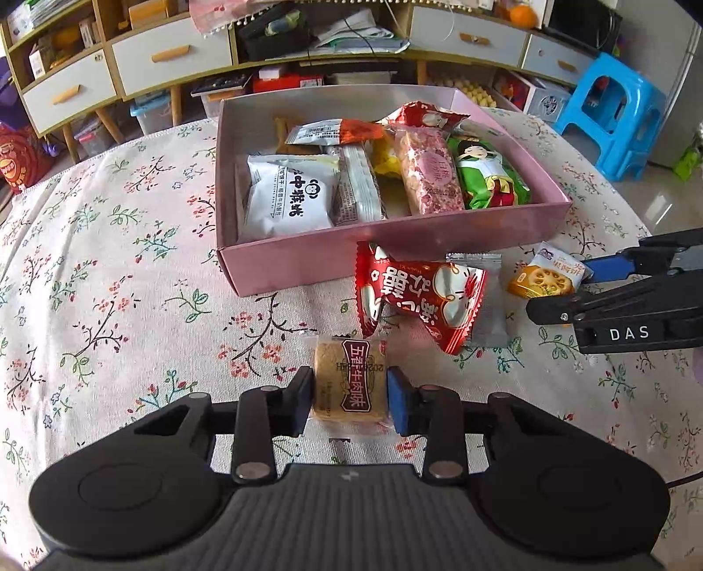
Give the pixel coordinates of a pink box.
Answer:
[307,259]

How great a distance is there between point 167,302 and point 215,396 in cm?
7.3

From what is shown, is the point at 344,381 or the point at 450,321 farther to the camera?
the point at 450,321

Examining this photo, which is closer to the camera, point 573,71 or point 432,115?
point 432,115

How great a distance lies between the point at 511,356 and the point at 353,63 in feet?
3.337

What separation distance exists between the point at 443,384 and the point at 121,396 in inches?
7.33

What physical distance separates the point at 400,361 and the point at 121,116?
1220 mm

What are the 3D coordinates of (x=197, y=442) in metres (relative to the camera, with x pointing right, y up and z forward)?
(-0.039, -0.037, 0.072)

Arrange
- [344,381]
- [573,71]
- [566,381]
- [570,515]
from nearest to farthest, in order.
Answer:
[570,515] < [344,381] < [566,381] < [573,71]

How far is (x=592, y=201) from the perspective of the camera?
277 mm

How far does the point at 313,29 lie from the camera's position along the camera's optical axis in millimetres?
767

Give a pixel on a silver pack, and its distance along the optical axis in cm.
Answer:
[488, 316], 17.9 cm

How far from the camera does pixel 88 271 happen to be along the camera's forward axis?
19.5 centimetres

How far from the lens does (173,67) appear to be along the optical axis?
68.1cm

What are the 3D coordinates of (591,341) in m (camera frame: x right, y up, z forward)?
(0.117, -0.021, 0.126)

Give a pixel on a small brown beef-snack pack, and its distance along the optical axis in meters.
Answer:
(349, 382), 0.139 meters

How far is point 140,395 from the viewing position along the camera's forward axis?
15.4 cm

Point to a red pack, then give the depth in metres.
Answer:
[418,299], 0.166 metres

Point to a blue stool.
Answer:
(615, 114)

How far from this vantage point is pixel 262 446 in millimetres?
69

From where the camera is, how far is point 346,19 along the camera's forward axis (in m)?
0.729

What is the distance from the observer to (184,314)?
0.598 feet
